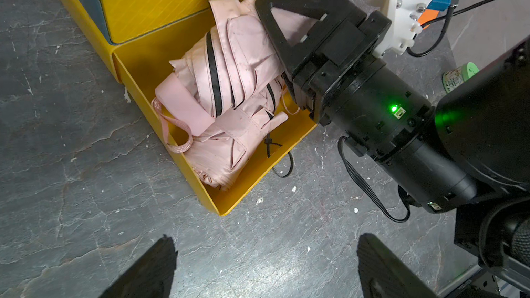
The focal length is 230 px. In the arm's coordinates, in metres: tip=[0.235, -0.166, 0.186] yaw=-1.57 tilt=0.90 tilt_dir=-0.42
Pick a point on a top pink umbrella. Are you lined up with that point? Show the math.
Top pink umbrella: at (240, 47)
Where the gripper would land if lowered straight down: (191, 222)
Gap right in the picture: about 0.004 m
Gap up in the picture: about 0.125 m
Picture right, in the arm's axes = (cos(yaw), sin(yaw)) = (cos(-1.57), sin(-1.57)) = (0.001, -1.000)
Picture up, in the arm's axes = (-sin(yaw), cos(yaw)) = (1.000, 0.001)
Move = gap right * picture right + gap up * picture up = 0.004 * (0.001, -1.000) + 0.125 * (1.000, 0.001) = (0.125, -0.004) m
Goal = tip + move = (0.235, -0.166) + (0.125, -0.004) = (0.360, -0.170) m
Distance to move = sqrt(0.125^2 + (-0.004)^2) = 0.125 m
Lined up (within 0.02 m)? 0.125 >= 0.02, so no
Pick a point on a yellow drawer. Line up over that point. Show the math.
Yellow drawer: at (223, 206)
Where the gripper would land if lowered straight down: (191, 222)
Gap right in the picture: about 0.016 m
Gap up in the picture: about 0.015 m
Picture right, in the arm's axes = (cos(yaw), sin(yaw)) = (cos(-1.57), sin(-1.57)) = (0.001, -1.000)
Picture up, in the arm's axes = (-sin(yaw), cos(yaw)) = (1.000, 0.001)
Move = gap right * picture right + gap up * picture up = 0.016 * (0.001, -1.000) + 0.015 * (1.000, 0.001) = (0.015, -0.016) m
Goal = tip + move = (0.235, -0.166) + (0.015, -0.016) = (0.250, -0.182) m
Distance to move = sqrt(0.015^2 + (-0.016)^2) = 0.022 m
Lined up to begin with (within 0.02 m)? 0.022 >= 0.02, so no
